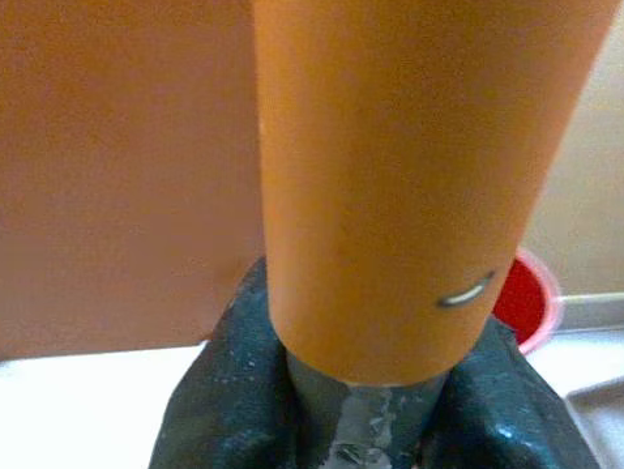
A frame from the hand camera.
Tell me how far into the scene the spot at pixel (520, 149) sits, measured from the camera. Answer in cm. 4.8
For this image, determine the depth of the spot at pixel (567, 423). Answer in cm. 6.1
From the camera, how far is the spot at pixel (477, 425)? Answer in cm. 6.0
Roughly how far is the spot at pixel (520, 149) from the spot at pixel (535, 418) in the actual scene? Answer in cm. 3.1
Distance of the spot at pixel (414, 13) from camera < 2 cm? No
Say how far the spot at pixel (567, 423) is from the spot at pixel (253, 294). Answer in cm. 4.3
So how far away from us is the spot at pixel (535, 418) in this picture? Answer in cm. 6.0
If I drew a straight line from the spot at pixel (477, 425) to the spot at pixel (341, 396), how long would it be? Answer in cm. 1.6
